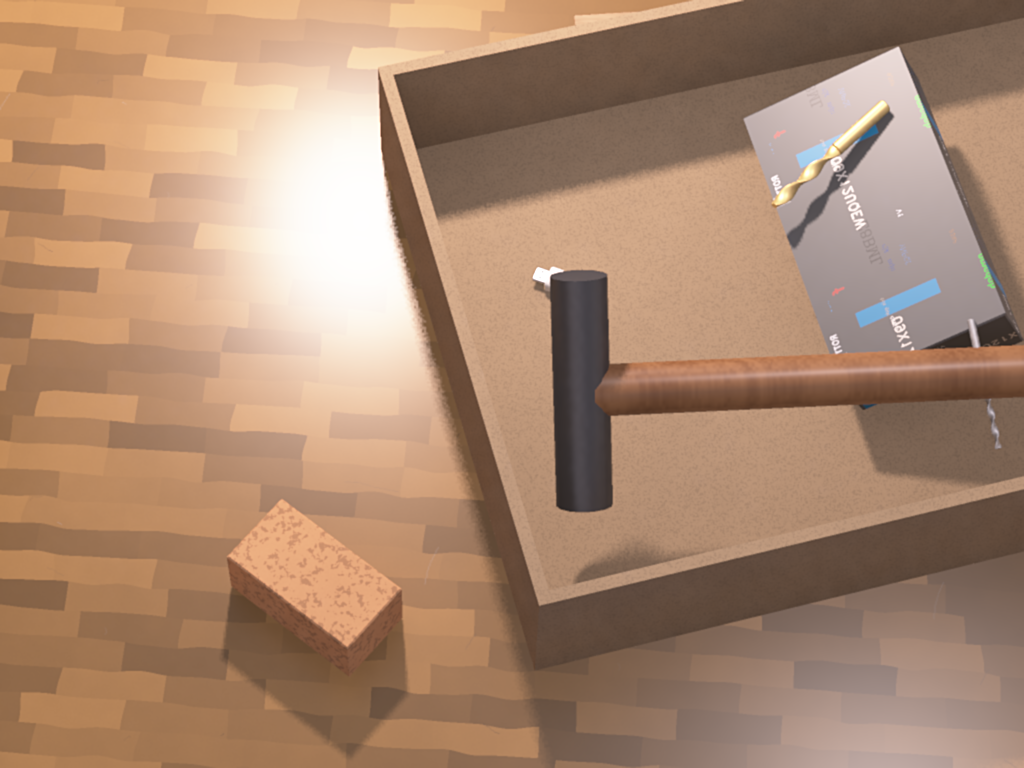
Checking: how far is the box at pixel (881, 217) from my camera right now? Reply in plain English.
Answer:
1.44 m, roughly.
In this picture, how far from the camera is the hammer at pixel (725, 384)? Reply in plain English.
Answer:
Around 1.36 m.
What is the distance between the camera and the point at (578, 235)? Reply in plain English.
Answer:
Somewhere near 1.49 m.
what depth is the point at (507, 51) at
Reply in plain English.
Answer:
Looks like 1.46 m.
